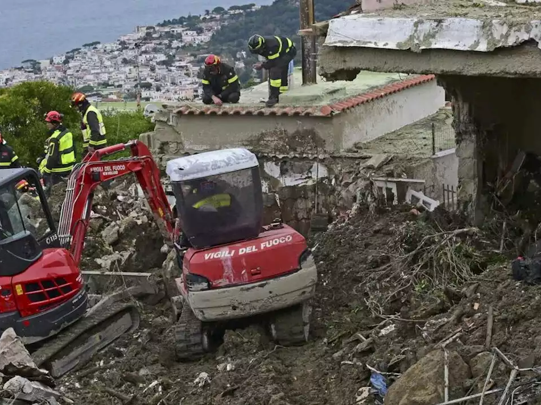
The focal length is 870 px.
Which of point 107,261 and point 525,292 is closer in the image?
point 525,292

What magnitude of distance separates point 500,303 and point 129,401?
4020mm

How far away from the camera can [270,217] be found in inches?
613

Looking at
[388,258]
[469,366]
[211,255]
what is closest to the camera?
[469,366]

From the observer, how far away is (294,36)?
43465 millimetres

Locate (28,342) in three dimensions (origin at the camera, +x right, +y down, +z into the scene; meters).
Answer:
(-2.81, 1.64, 9.99)

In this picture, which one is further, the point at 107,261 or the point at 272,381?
the point at 107,261

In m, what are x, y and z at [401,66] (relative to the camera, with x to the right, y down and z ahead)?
(1.57, -1.64, 10.52)

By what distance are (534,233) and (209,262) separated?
4.58m

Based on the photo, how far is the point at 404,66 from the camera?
1051cm

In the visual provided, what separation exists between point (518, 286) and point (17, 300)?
5485 mm

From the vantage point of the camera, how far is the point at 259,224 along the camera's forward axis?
10129 mm

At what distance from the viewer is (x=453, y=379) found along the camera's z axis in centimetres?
742

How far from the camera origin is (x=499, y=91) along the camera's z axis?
477 inches

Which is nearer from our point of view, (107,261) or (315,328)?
(315,328)

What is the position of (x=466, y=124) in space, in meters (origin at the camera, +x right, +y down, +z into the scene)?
(2.68, -1.08, 12.04)

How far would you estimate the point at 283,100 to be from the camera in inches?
633

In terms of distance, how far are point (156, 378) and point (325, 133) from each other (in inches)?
256

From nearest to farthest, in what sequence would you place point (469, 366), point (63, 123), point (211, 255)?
1. point (469, 366)
2. point (211, 255)
3. point (63, 123)

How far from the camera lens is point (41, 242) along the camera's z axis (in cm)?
1033

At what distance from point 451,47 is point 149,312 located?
5500 millimetres

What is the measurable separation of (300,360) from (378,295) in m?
1.45

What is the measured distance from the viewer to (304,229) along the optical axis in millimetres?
15296
